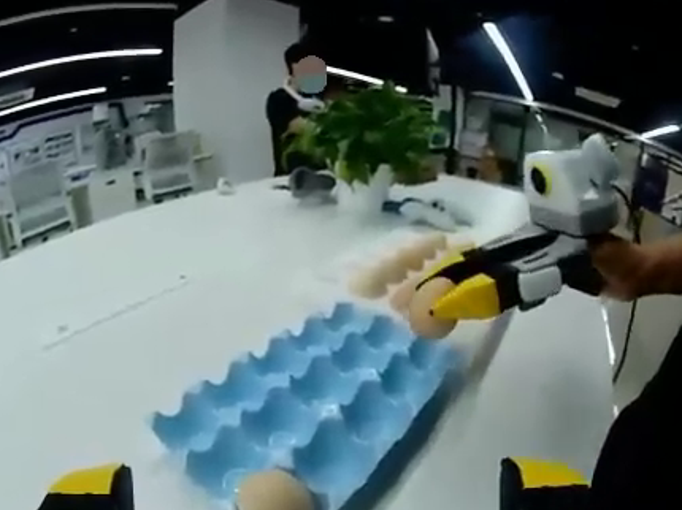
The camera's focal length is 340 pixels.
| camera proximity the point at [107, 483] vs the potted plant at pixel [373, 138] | The point at [107, 483] |
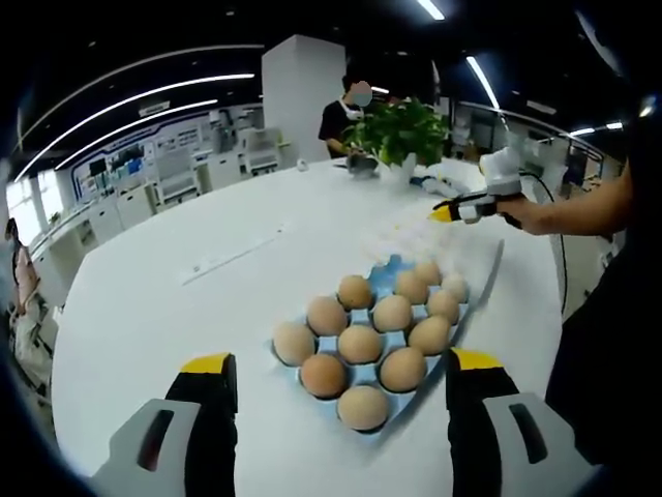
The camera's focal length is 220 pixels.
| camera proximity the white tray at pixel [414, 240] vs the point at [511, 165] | The point at [511, 165] |
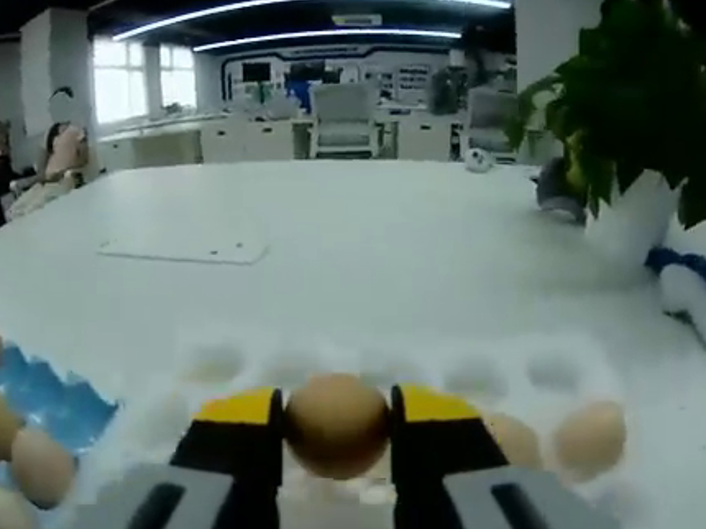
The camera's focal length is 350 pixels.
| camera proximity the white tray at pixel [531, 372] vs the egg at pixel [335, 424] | The egg |
